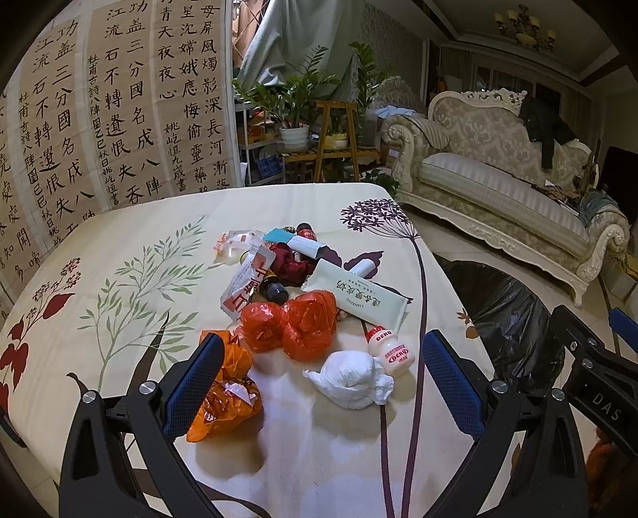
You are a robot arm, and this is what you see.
Q1. what is distance between the pale green tissue pack @ (359,299) and the orange bag @ (223,395)
Reply in plain English.
A1. roughly 13.1 cm

Q2. what is distance between the small Deku drink bottle @ (391,351) and the white crumpled wad @ (351,379)
Reply in plain English.
A2. roughly 4.1 cm

Q3. what is distance between the floral tablecloth @ (120,287) and the bin @ (507,315)
Reply in plain English.
A3. roughly 62.1 cm

Q4. what is distance between the surface at (352,426) and the surface at (286,455)
Reply in plain English.
A4. roughly 4.9 cm

Q5. what is distance between the surface at (452,113) and the surface at (405,410)
Reply in plain English.
A5. roughly 224.4 cm

Q6. what is distance between the surface at (365,99) and the surface at (528,271)
Reply in plain English.
A6. roughly 147.6 cm

Q7. closer one? the orange bag @ (223,395) / the pale green tissue pack @ (359,299)
Reply in plain English.
A7. The closer one is the orange bag.

